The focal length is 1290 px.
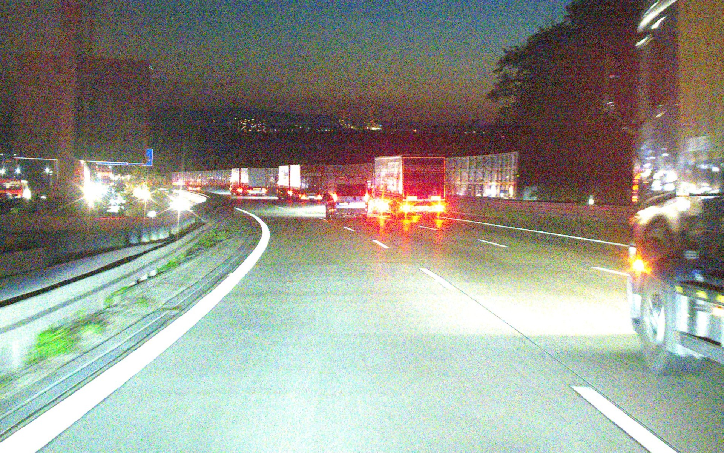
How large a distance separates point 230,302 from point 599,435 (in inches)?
447

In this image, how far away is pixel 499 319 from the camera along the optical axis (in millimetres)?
16684

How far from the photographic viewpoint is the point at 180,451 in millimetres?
7994

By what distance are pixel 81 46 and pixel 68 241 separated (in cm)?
855

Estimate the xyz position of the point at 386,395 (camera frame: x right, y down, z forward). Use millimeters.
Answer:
(213, 1360, 10190)

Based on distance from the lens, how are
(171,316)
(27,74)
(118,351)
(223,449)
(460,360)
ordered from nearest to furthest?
(223,449) < (460,360) < (118,351) < (171,316) < (27,74)

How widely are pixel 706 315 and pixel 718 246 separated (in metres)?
0.59

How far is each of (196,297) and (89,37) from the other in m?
4.70

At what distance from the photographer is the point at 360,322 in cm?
1633

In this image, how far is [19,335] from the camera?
33.4 feet

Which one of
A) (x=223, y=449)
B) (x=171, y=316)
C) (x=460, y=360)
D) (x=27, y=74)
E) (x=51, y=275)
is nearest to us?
(x=223, y=449)

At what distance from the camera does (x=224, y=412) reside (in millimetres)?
9390

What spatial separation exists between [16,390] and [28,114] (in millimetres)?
13047

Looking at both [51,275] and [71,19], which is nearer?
[51,275]

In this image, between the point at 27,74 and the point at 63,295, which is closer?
the point at 63,295

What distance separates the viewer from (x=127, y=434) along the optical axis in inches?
334

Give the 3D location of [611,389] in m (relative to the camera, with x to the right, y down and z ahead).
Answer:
(2.06, 1.35, 10.55)

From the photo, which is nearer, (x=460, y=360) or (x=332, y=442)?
(x=332, y=442)

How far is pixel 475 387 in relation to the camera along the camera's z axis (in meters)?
10.6

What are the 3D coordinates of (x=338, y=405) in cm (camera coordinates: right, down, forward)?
(-16, 137, 974)

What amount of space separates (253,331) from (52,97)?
9.08 meters

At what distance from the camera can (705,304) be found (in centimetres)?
984

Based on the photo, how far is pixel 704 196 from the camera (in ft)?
32.5
